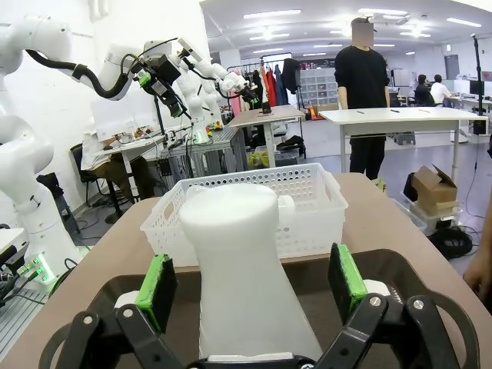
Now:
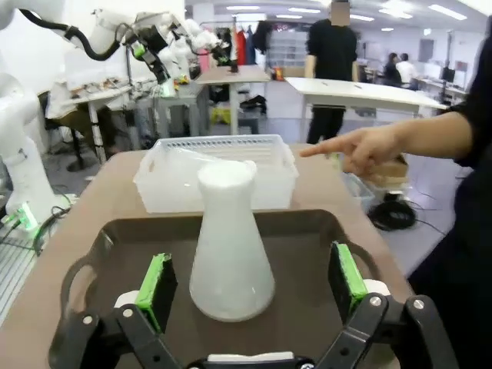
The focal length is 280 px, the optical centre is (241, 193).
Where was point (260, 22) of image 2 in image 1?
[286, 60]
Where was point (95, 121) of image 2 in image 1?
[129, 171]
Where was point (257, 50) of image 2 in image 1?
[288, 90]
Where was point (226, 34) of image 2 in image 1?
[254, 76]
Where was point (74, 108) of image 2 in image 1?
[106, 159]
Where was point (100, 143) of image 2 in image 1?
[136, 193]
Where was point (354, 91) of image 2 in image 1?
[391, 115]
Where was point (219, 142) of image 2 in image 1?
[246, 177]
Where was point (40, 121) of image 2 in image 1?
[75, 173]
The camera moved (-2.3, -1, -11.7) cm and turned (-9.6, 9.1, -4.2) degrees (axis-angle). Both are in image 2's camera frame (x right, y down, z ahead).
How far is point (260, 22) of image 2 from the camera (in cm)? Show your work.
In image 1: (286, 60)
Lens distortion: too large to triangulate
Estimated depth ≈ 354.5 cm
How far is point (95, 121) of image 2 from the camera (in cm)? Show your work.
In image 1: (129, 171)
Lens distortion: too large to triangulate
Estimated depth ≈ 230.7 cm
